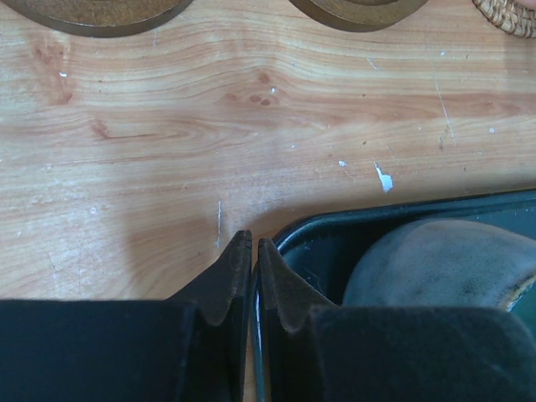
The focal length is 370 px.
Given the gripper's current pointing direction, how far ahead of the fingertips is the tan woven coaster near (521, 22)? Use a full sentence.
Answer: The remaining forward travel before the fingers are even with the tan woven coaster is 0.140 metres.
How far to the left or right of where the gripper is pointing is the tan woven coaster? Use a full sentence.
Answer: Laterally, the tan woven coaster lies away from the gripper tips by 0.155 metres to the right.
